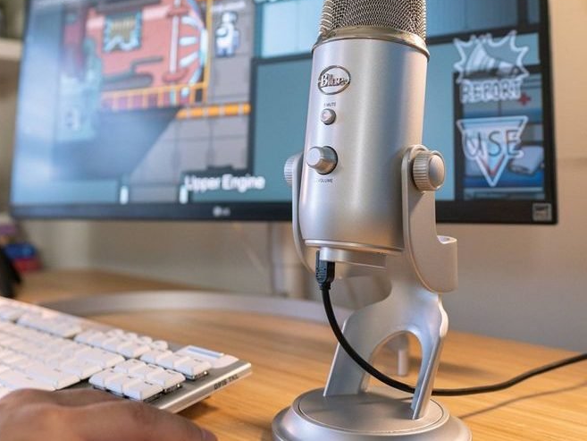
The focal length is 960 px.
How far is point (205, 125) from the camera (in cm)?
96.4
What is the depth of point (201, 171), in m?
0.960
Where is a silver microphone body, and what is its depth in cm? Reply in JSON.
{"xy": [360, 139], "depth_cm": 56.7}
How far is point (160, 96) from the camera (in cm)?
100.8
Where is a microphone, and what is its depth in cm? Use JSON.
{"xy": [373, 206], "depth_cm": 56.1}
